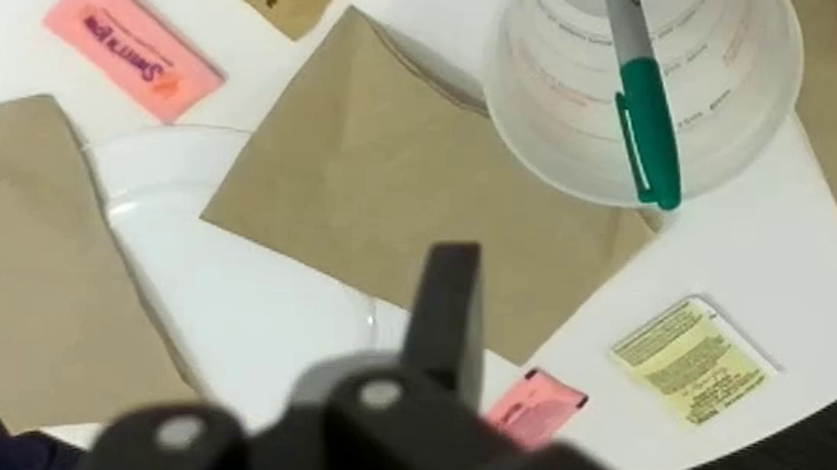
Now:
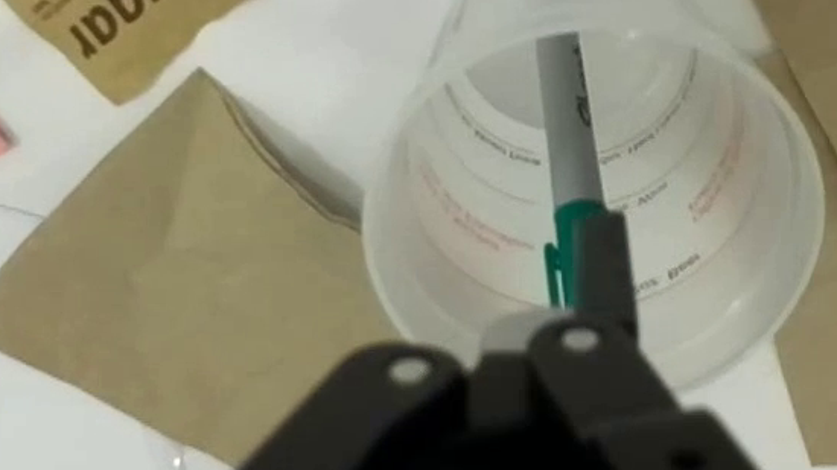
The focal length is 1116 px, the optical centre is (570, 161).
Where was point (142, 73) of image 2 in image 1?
[310, 14]
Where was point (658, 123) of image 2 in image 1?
[698, 2]
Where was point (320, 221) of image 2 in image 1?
[453, 109]
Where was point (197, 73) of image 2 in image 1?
[349, 9]
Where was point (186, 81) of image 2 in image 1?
[342, 16]
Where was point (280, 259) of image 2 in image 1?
[428, 143]
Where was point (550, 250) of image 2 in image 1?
[620, 99]
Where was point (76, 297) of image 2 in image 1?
[283, 189]
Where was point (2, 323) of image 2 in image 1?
[233, 214]
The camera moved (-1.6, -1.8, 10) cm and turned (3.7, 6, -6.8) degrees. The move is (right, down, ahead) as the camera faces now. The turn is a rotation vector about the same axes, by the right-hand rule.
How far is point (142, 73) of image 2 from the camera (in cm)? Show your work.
In image 1: (310, 14)
Lens distortion: small
Corrected for the turn = (310, 14) rotated by (-3.7, -6, 6.8) degrees = (202, 46)
Shift in x = 202 - 142 = 60 px
Pixels from centre = 202 - 570 = -368 px
Depth = (focal length * move right - pixels from centre * move ahead) / shift = (1116 * (-1.6) - (-368) * 10) / 60 = (-1785.6 - (-3680)) / 60 = 1894.4 / 60 = 31.6 cm
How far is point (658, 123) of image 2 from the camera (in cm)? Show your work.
In image 1: (698, 2)
Lens distortion: small
Corrected for the turn = (698, 2) rotated by (-3.7, -6, 6.8) degrees = (594, 85)
Shift in x = 594 - 658 = -64 px
Pixels from centre = 594 - 570 = 24 px
Depth = (focal length * move right - pixels from centre * move ahead) / shift = (1116 * (-1.6) - 24 * 10) / (-64) = (-1785.6 - 240) / (-64) = -2025.6 / (-64) = 31.6 cm
